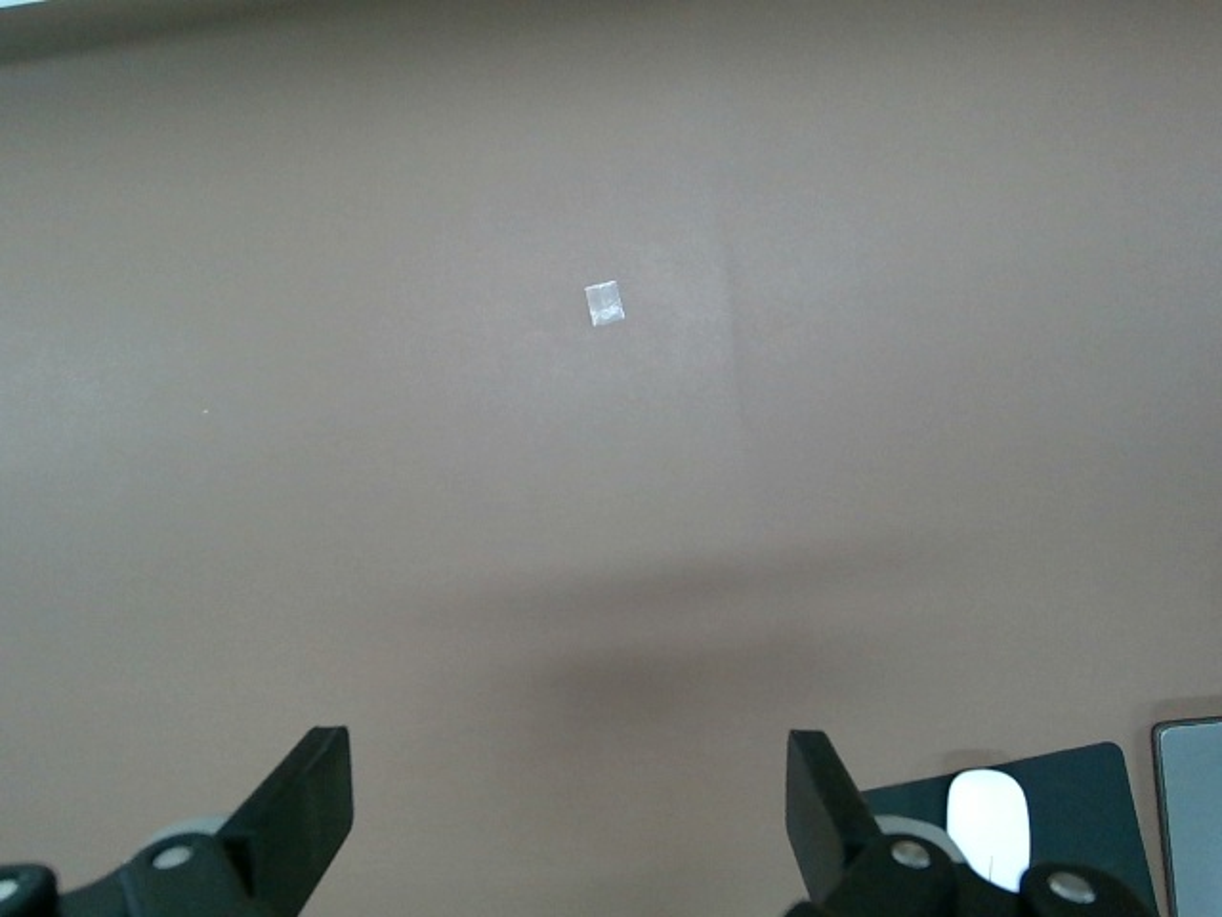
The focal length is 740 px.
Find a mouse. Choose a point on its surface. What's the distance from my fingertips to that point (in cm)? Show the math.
Where the fingertips would meet: pixel (570, 746), depth ~ 16.4 cm
Mouse: pixel (988, 820), depth ~ 54.7 cm
Ahead = object depth - fingertip depth = 54.7 - 16.4 = 38.3 cm
Right of the fingertips ~ 28.7 cm
Down from the fingertips ~ 20.2 cm
Total distance = sqrt(ahead**2 + right**2 + down**2) = sqrt(38.3**2 + 28.7**2 + 20.2**2) = 51.9 cm
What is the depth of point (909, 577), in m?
0.552
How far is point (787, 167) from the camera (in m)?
0.533
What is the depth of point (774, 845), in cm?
57.5
